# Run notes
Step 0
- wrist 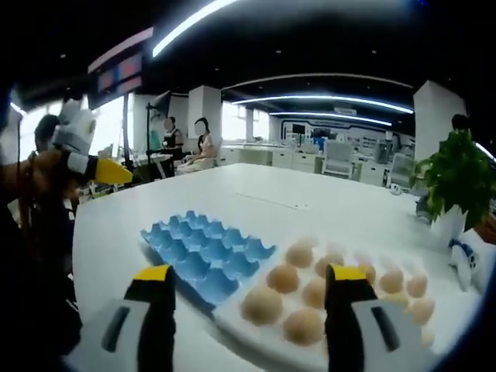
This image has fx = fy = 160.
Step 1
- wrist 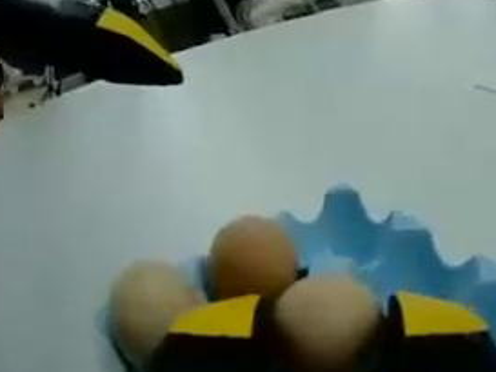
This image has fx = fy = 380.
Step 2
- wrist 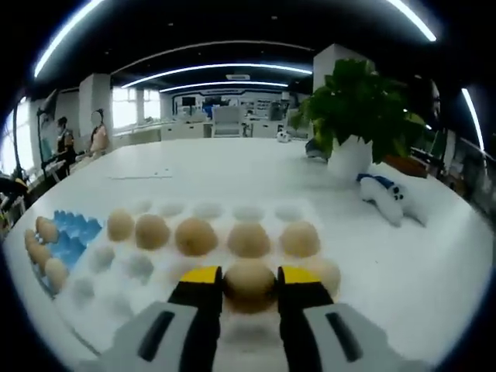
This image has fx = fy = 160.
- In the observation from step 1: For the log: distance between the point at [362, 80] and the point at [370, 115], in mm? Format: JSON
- {"result_mm": 85}
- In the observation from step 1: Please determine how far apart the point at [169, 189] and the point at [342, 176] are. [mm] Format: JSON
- {"result_mm": 129}
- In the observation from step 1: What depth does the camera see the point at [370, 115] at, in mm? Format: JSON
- {"result_mm": 324}
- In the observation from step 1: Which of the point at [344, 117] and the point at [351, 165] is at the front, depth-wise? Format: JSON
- {"result": "point at [351, 165]"}
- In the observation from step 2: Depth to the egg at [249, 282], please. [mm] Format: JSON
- {"result_mm": 92}
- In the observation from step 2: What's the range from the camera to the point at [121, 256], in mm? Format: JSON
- {"result_mm": 121}
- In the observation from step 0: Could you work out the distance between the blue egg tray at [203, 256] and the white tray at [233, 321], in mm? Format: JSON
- {"result_mm": 114}
